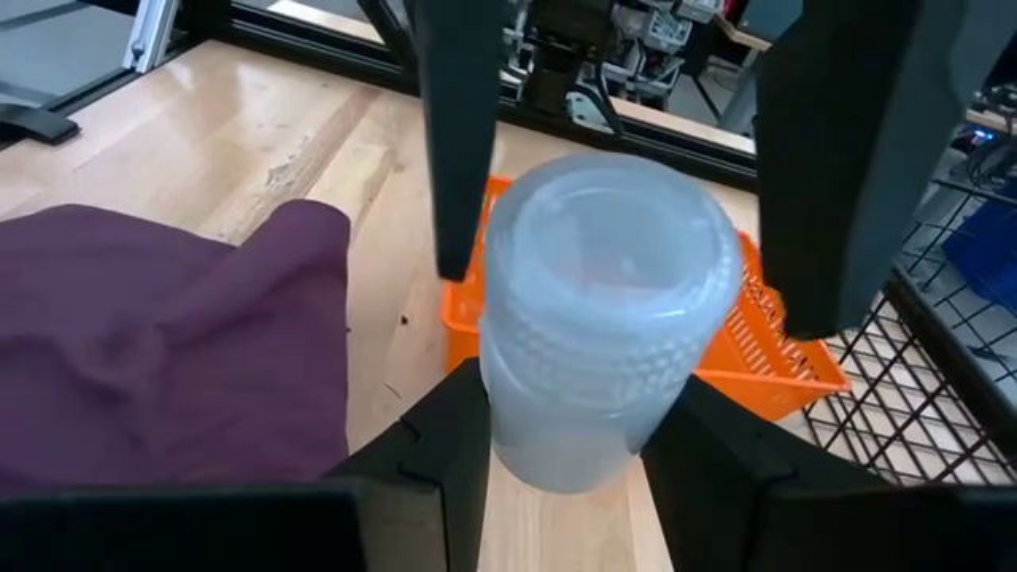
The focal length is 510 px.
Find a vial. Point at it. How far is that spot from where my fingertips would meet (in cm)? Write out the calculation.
Where the fingertips would meet: at (560, 375), depth: about 10.9 cm
Vial: at (604, 332), depth: about 6.1 cm
Ahead = object depth - fingertip depth = 6.1 - 10.9 = -4.8 cm
Right of the fingertips: about 0.1 cm
Down from the fingertips: about -1.3 cm
Distance = sqrt(ahead^2 + right^2 + down^2) = sqrt((-4.8)^2 + 0.1^2 + (-1.3)^2) = 5.0 cm
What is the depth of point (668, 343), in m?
0.063
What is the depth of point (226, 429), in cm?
16.3
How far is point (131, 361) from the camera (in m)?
0.168
